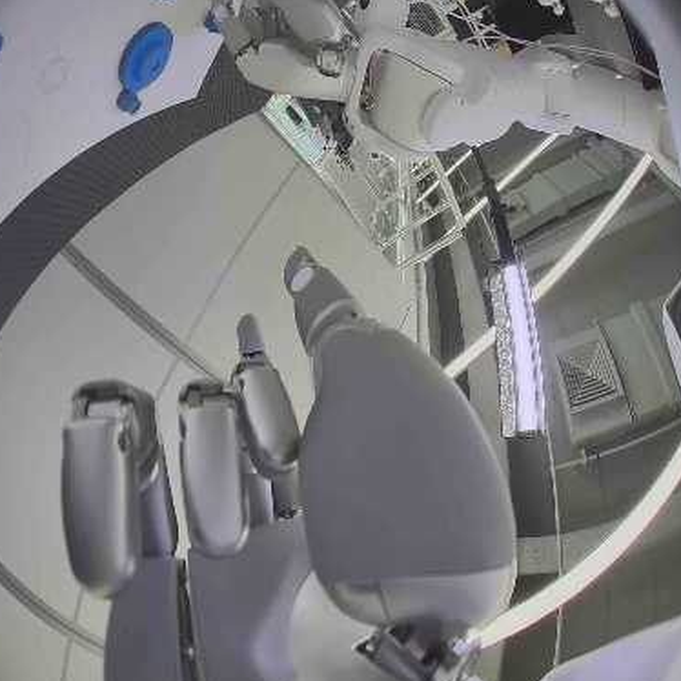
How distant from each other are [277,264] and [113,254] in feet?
2.205

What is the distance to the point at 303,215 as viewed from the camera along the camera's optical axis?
3.880 feet

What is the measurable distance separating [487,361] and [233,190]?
2496 mm

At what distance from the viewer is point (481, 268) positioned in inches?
106.17

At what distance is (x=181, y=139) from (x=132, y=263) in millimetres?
557

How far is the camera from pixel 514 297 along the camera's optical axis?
1.890 ft

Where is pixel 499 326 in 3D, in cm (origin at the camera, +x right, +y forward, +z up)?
(42.1, 58.4, 3.7)

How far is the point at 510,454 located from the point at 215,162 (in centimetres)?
261.3

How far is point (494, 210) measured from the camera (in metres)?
0.635

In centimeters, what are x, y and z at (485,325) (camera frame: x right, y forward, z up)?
(153.3, 239.2, 15.6)

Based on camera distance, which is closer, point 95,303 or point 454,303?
point 95,303

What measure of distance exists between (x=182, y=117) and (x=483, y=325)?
2750 millimetres

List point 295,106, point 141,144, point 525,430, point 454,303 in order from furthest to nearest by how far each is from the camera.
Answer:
point 454,303 > point 295,106 > point 525,430 > point 141,144

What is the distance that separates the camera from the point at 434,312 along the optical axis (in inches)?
112.63

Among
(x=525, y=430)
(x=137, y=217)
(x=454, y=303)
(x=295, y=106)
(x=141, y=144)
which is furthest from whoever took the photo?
(x=454, y=303)

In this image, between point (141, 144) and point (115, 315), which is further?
point (115, 315)

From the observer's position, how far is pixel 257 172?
102.1 centimetres

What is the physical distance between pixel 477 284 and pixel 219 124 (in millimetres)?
2915

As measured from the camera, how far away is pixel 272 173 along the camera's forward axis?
3.506 ft

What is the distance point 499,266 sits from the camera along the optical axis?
612 mm

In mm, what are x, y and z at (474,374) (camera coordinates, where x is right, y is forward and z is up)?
(1401, 2376, -255)

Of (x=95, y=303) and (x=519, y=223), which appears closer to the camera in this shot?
(x=95, y=303)

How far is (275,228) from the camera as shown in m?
1.082
